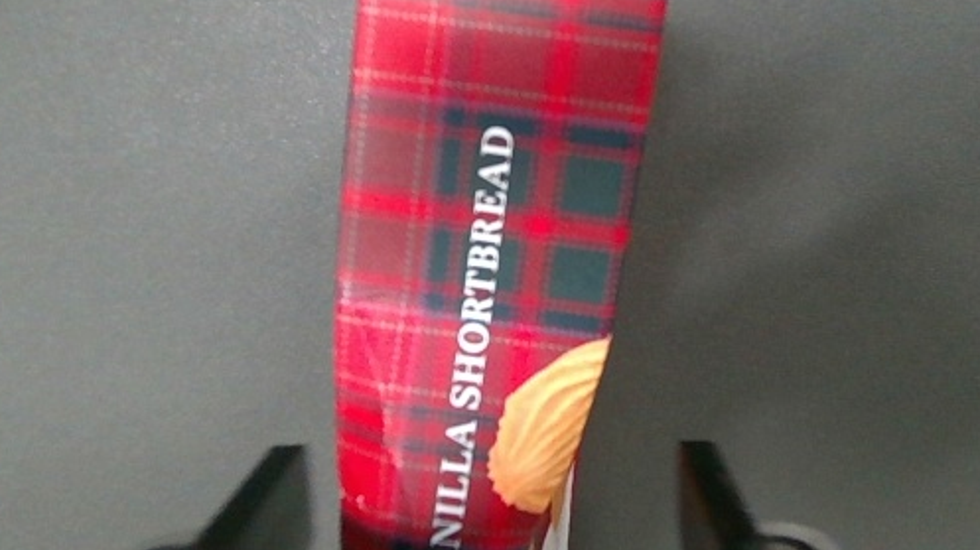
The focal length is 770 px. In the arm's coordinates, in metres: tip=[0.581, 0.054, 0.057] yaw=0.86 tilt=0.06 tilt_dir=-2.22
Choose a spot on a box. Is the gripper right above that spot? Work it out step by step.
Box: at (499, 241)
Where the gripper would land: (487, 458)
Offset right in the image ≈ 0.010 m
Offset up in the image ≈ 0.057 m
Image right, in the arm's axes = (cos(yaw), sin(yaw)) = (cos(0.86), sin(0.86)) = (0.652, 0.758)
Image up, in the arm's axes = (-sin(yaw), cos(yaw)) = (-0.758, 0.652)
Move = offset right · image right + offset up · image up = 0.010 · (0.652, 0.758) + 0.057 · (-0.758, 0.652) = (-0.037, 0.045) m
Target = tip + move = (0.581, 0.054) + (-0.037, 0.045) = (0.544, 0.099) m
Length of the move = √((-0.037)² + 0.045²) = 0.058 m
Lined up (within 0.02 m)? 0.058 ≥ 0.02, so no
